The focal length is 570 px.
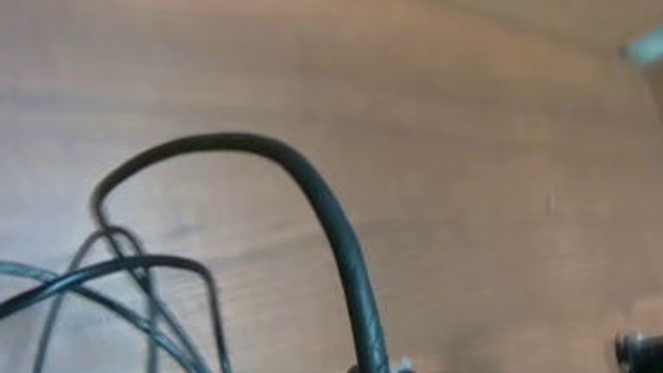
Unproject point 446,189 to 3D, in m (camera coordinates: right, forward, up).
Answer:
(0.114, 0.544, -0.003)

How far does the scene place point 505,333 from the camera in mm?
524

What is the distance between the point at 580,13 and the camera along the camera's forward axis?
71.8cm

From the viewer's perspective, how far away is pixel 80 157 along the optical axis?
380mm

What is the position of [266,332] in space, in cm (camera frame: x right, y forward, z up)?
(-4.5, 40.4, -10.3)

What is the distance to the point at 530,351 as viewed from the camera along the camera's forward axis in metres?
0.533

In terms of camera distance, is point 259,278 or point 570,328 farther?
point 570,328

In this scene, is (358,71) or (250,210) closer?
(250,210)

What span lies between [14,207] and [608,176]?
2.167 feet

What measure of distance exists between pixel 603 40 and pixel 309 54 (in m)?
0.530

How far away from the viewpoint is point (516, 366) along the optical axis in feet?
1.694

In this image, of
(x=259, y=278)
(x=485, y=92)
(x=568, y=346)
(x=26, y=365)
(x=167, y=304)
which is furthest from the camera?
(x=485, y=92)

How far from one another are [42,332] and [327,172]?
0.233 metres

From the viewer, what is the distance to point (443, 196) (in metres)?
0.540

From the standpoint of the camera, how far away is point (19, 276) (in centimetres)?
34.0

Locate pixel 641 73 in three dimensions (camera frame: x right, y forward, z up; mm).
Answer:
(501, 865, 183)

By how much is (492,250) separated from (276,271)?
0.779 feet

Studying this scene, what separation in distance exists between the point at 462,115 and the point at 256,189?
0.264 meters

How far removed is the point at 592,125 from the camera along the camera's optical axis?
0.732m

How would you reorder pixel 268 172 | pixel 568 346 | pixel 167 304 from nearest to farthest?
pixel 167 304, pixel 268 172, pixel 568 346

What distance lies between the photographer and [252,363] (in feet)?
1.285

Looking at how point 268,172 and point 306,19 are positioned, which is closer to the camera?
point 268,172

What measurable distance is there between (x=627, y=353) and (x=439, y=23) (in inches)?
16.58
